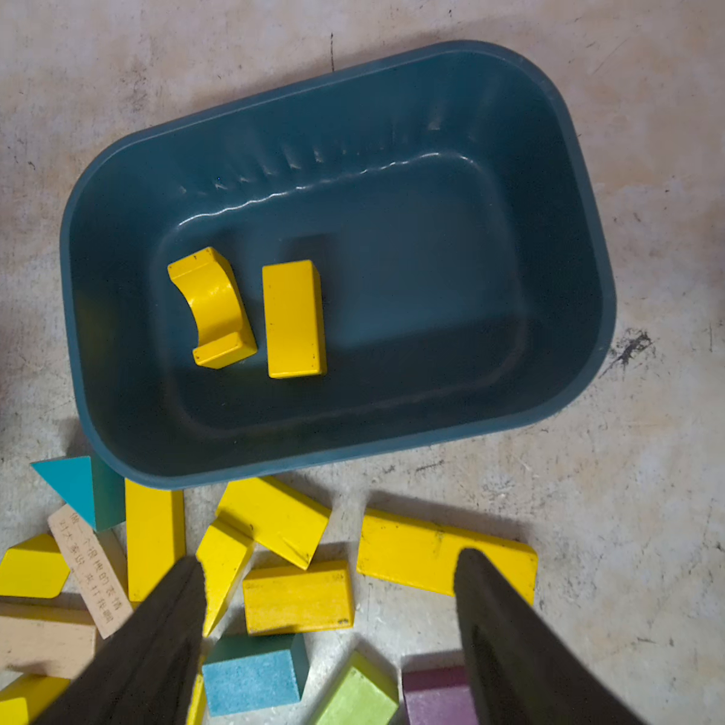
Q1. Would pushing the yellow arch toward the gripper mean moving it rightward in the camera's view?
a. yes
b. no
A1. a

Q2. Should a planner that only sees the left half of the picture be able to grasp the yellow arch?
a. yes
b. no
A2. a

